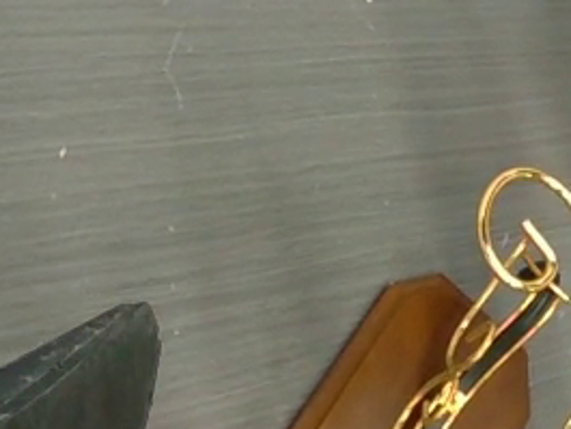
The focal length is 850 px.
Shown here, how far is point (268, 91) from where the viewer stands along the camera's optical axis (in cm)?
58.2

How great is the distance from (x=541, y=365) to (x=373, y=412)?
153 mm

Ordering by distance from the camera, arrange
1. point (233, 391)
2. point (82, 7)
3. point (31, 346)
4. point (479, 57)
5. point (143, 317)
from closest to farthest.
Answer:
point (143, 317) → point (31, 346) → point (233, 391) → point (82, 7) → point (479, 57)

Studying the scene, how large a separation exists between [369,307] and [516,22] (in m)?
0.294

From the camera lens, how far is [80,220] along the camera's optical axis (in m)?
0.508

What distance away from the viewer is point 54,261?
49.6 cm

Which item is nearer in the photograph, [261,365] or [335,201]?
[261,365]

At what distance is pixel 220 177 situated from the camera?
21.67 inches

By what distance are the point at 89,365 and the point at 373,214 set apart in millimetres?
473

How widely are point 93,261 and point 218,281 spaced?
0.244 feet

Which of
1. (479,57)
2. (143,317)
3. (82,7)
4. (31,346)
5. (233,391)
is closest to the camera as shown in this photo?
(143,317)

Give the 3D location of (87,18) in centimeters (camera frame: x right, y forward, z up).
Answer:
(-12.1, 54.7, 12.1)

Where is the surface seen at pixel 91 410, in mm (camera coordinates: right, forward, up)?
(-27, 123, -28)

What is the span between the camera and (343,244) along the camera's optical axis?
57.0 cm

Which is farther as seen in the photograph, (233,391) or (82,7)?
(82,7)

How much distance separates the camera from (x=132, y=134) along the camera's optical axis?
0.536 metres

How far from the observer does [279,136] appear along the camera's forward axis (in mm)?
575

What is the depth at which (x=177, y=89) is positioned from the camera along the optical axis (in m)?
0.557

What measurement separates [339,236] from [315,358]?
0.085 meters

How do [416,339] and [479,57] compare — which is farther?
[479,57]

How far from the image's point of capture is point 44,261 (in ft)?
1.620

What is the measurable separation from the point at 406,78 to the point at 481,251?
14.1cm

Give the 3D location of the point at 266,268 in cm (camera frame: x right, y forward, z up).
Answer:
(-1.1, 54.3, -3.4)
